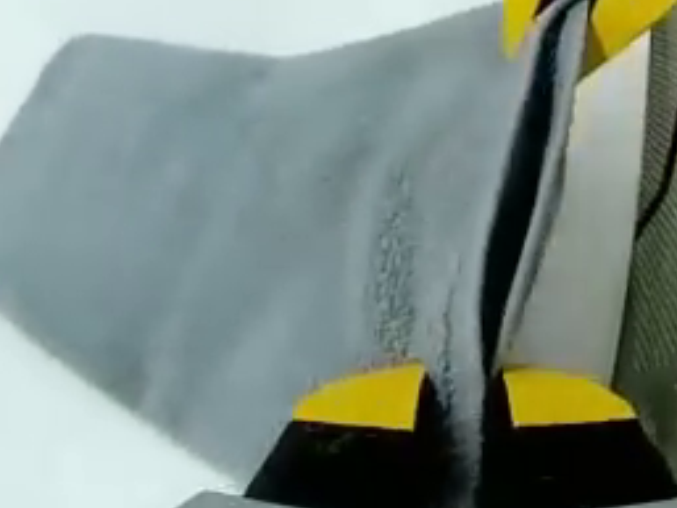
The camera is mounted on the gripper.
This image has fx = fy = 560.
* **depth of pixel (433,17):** 28.6 centimetres.
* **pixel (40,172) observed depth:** 31.3 centimetres.
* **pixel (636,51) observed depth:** 23.8 centimetres.
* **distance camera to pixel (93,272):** 26.4 centimetres.
